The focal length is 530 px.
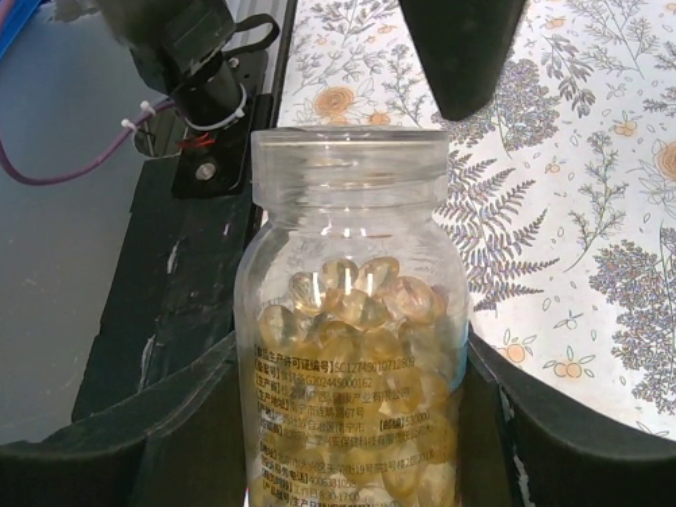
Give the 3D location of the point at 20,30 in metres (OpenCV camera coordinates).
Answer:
(-0.438, -0.309, 0.754)

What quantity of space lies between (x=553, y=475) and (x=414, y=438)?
38mm

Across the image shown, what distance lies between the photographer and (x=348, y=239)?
0.317ft

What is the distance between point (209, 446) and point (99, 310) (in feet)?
1.31

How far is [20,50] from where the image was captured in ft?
2.38

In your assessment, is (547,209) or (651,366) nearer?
(651,366)

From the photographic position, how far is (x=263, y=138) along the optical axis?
9.7 cm

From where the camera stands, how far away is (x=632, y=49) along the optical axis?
0.45m

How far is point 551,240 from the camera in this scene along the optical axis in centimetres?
37.5

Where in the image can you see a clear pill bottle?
[354,383]

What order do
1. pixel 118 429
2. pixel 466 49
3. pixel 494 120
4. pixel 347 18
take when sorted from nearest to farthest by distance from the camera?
pixel 118 429 < pixel 466 49 < pixel 494 120 < pixel 347 18

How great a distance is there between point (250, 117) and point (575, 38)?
1.017ft

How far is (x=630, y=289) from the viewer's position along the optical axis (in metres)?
0.34

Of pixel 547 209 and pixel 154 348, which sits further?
pixel 154 348

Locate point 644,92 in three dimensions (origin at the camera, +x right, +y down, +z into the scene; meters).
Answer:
(0.250, -0.132, 0.422)

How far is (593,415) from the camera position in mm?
82

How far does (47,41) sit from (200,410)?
0.79m

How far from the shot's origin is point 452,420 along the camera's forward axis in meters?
0.11
